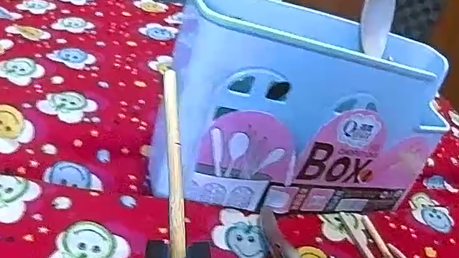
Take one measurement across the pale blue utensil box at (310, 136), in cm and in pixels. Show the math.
True span ≈ 12.8 cm
Endpoints: (309, 9), (311, 211)
Span in the image = √((311 - 309)² + (211 - 9)²) = 202 px
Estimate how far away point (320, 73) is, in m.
0.22
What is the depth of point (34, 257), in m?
0.20
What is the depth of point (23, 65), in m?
0.33
